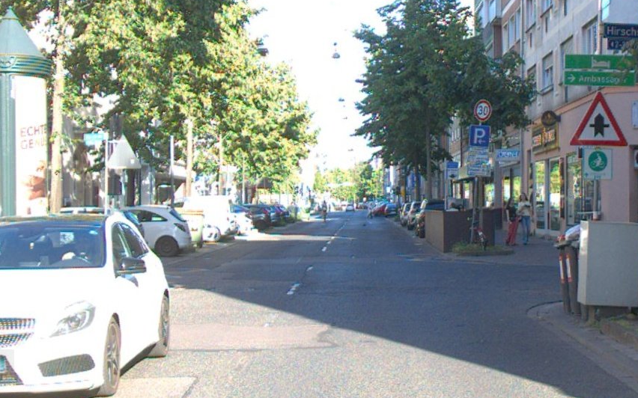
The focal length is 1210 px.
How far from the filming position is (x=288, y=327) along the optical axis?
1524 cm

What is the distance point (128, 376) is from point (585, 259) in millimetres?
7267

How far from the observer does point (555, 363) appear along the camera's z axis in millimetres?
11765

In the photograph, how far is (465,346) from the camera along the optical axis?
1318 centimetres

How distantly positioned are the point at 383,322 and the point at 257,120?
4738 centimetres

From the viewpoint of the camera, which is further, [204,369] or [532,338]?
[532,338]

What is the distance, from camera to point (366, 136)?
76069 mm

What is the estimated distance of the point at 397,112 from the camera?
206ft

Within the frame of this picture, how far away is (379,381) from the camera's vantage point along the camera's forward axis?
10560 mm

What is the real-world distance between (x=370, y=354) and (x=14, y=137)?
50.5ft

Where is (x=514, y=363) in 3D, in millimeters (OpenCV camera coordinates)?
(1902, 1528, 11691)

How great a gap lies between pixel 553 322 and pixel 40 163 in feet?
45.4

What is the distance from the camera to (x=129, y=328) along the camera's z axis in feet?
34.3

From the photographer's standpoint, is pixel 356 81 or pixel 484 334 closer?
pixel 484 334

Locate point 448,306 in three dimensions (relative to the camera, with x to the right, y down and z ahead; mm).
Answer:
(1955, 1533, 18055)

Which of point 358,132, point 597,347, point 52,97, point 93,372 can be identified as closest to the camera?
point 93,372

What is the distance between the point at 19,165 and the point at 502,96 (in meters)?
15.9

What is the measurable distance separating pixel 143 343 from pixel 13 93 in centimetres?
1566

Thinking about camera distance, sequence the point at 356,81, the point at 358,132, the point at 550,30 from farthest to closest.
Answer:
the point at 358,132 > the point at 356,81 > the point at 550,30

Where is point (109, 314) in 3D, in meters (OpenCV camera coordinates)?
(-1.67, 0.88, 9.82)

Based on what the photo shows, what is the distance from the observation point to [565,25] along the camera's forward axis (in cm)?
4063

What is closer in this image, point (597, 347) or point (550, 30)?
point (597, 347)

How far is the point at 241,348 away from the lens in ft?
43.1
